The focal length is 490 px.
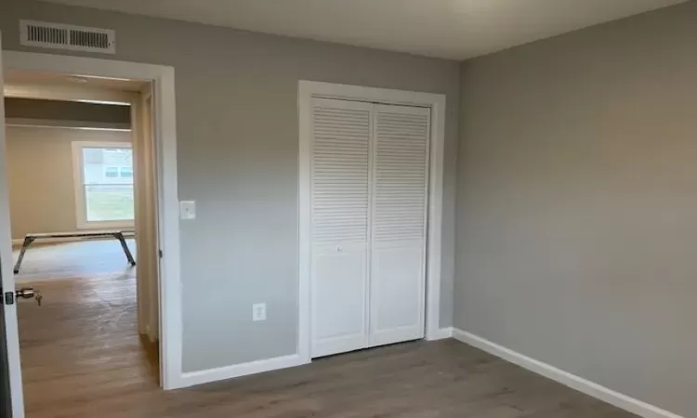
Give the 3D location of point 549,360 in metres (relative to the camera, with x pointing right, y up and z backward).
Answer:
(1.35, -1.02, -3.33)

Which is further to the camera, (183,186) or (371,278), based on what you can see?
(371,278)

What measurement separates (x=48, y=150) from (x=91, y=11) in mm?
7836

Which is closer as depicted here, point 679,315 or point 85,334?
point 679,315

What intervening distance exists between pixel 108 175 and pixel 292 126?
813cm

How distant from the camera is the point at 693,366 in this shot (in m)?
2.57

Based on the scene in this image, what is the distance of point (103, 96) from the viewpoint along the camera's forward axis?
4.10m

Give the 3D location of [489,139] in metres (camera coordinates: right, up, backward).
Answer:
(1.06, 0.52, -3.71)

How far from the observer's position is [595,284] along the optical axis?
301 cm

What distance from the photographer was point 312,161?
3.42 m

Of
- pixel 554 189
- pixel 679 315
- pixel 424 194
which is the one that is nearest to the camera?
pixel 679 315

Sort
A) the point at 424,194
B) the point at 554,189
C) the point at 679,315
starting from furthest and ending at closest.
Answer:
the point at 424,194 > the point at 554,189 > the point at 679,315

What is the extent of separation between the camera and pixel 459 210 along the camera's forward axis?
13.1 feet

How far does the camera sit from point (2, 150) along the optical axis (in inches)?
68.9

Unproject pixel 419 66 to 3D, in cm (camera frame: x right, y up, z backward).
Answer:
(54, 109, -376)

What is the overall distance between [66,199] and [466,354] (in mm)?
8704

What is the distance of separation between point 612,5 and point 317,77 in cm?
179

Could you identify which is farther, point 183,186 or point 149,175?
point 149,175

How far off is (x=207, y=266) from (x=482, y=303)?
2.09m

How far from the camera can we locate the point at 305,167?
133 inches

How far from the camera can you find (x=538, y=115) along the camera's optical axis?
3.33 m

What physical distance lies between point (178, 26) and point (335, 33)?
3.13 feet

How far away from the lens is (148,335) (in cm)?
413
